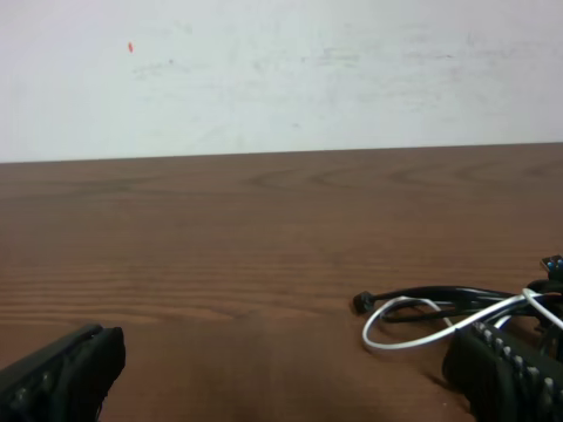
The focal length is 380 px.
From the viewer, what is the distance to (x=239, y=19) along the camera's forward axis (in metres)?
0.509

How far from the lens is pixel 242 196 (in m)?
0.492

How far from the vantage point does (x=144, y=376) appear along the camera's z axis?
0.273 m

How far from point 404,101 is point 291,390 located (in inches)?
17.73

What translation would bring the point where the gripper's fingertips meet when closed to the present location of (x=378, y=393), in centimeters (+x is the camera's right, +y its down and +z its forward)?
(6.4, 8.9, 15.9)

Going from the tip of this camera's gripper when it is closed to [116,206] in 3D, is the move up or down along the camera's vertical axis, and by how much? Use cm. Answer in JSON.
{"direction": "up", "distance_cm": 3.9}

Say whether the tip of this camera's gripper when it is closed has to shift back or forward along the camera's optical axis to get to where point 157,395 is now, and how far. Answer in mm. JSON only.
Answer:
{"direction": "forward", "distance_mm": 165}

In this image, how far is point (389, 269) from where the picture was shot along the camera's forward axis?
0.359m

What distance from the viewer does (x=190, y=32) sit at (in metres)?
0.518

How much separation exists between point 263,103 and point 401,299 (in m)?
0.367

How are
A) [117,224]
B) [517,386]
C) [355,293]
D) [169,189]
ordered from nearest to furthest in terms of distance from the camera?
[517,386], [355,293], [117,224], [169,189]

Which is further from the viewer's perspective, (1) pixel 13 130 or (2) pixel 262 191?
(1) pixel 13 130

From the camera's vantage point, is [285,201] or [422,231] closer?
[422,231]

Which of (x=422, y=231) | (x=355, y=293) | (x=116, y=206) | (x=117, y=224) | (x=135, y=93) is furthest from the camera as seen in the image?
(x=135, y=93)

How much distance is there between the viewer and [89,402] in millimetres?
87

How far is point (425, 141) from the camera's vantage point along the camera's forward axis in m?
0.593

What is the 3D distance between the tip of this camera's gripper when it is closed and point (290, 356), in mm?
201

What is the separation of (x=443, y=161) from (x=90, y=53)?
0.527 m

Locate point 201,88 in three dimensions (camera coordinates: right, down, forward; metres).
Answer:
(-0.117, -0.178, 0.556)

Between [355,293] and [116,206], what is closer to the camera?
[355,293]

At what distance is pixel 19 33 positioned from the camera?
0.522 meters

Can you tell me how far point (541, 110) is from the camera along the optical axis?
567 mm

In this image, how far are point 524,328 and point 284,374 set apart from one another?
192 mm

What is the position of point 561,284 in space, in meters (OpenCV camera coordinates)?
(0.151, 0.039, 0.200)

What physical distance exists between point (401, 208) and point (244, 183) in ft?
0.683

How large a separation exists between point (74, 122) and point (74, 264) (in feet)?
0.967

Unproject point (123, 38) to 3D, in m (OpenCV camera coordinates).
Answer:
(-0.216, -0.237, 0.524)
